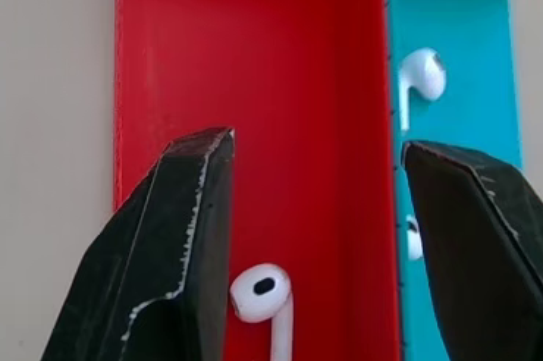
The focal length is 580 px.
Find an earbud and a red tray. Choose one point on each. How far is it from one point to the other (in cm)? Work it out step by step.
Earbud: at (260, 292), depth ~ 16.6 cm
Red tray: at (250, 11), depth ~ 18.6 cm
Gap in the image plane ~ 8.4 cm
Depth gap = 18.6 - 16.6 = 2.0 cm
Total distance = sqrt(gap in the image plane**2 + depth gap**2) = sqrt(8.4**2 + 2.0**2) = 8.6 cm
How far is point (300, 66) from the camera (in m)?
0.188
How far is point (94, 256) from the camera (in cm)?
6.6
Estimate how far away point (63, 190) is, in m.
0.160
